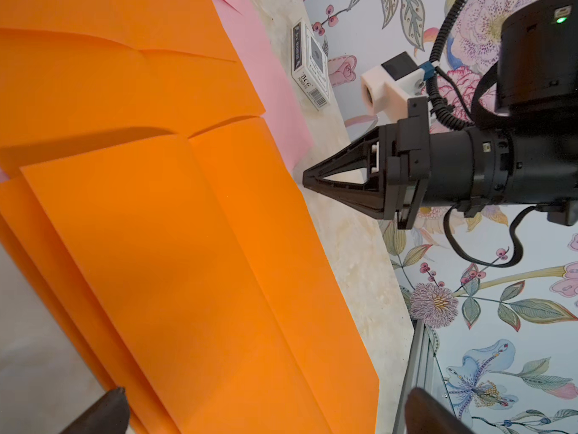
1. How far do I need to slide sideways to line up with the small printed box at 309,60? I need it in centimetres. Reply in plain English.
To be in line with the small printed box at 309,60, the fingertips should slide 5.2 cm right.
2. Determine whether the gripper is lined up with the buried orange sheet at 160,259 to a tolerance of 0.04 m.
nope
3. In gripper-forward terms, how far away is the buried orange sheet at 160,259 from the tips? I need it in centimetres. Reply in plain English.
The forward offset of the buried orange sheet at 160,259 from the gripper's fingertips along the gripper's pointing direction is 6.5 cm.
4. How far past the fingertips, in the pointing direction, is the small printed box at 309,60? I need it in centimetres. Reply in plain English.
The forward distance from the fingertips along the gripper's pointing direction to the small printed box at 309,60 is 34.7 cm.
